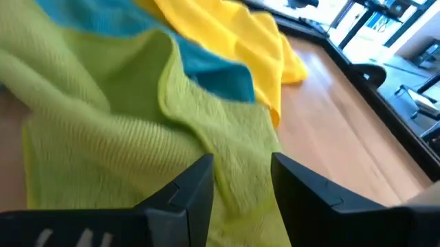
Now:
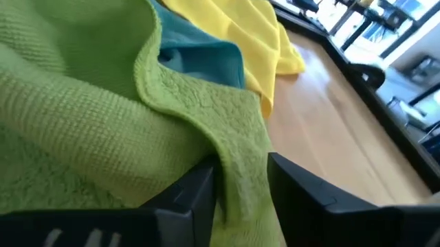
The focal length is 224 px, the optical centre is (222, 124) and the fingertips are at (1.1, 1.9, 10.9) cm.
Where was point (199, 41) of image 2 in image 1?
[212, 65]
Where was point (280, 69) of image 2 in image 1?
[285, 78]
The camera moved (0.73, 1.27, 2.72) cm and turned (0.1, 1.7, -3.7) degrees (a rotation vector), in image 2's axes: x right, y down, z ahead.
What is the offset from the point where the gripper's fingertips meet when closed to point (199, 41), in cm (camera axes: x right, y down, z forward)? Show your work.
Same point in image 1: (212, 65)
Lens distortion: small
Without the rotation = (212, 65) rotated by (-0.1, -1.7, 3.7) degrees = (209, 65)
Disparity in y = 65 - 41 = 24 px
Pixels from centre = 65 - 124 = -59 px
Depth = (focal length * move down - pixels from centre * move ahead) / disparity = (224 * 1.27 - (-59) * 2.72) / 24 = (284.48 - (-160.48)) / 24 = 444.96 / 24 = 18.5 cm
Right of the camera = (x - centre x) * depth / focal length = (199 - 222) * 18.5 / 224 = -1.9 cm
Down from the camera = (y - centre y) * depth / focal length = (41 - 124) * 18.5 / 224 = -6.9 cm
Offset = (right, down, depth) - fingertips = (-1.9, -6.9, 18.5) - (1.1, 1.9, 10.9) = (-3.0, -8.8, 7.6) cm
Is that point where the fingertips would close? no
